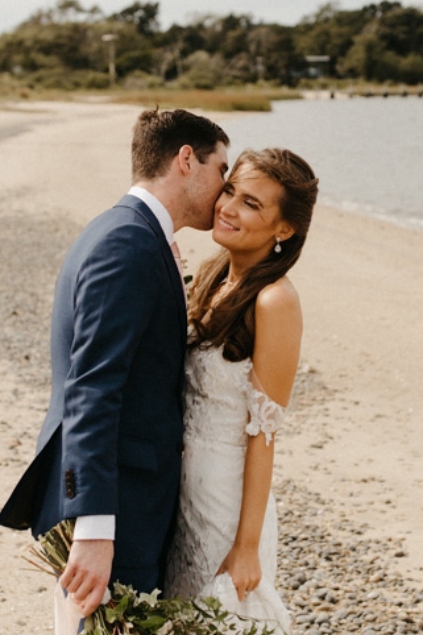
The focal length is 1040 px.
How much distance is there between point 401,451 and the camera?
805 cm

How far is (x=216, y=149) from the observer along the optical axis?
9.92ft

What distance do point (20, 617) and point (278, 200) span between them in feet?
9.94

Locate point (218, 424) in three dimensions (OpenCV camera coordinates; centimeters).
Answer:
(2, 32, 307)

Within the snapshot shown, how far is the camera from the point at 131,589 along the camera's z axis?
2.78 m

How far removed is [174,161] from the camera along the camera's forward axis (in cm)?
294

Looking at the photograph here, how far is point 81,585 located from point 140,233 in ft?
3.04

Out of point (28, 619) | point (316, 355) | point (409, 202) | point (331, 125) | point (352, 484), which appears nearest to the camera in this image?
point (28, 619)

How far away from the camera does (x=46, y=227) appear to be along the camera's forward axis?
18.9 metres

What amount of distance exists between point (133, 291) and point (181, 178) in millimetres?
447

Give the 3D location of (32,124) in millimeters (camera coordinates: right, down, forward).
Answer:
(-9119, -9824, 52709)

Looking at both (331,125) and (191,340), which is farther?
(331,125)

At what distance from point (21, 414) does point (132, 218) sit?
5860 mm

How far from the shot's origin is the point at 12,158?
33203 mm

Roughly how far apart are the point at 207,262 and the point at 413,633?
2774 mm

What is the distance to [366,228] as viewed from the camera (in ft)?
73.4

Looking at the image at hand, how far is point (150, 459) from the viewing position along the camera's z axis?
2805 millimetres

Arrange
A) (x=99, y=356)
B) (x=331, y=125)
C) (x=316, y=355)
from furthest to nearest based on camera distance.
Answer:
(x=331, y=125) → (x=316, y=355) → (x=99, y=356)

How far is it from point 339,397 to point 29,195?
15.8 metres

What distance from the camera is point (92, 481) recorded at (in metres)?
2.63

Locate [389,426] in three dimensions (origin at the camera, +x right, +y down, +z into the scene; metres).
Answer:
(1.46, 0.89, 8.64)

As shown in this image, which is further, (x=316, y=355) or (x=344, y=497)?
(x=316, y=355)
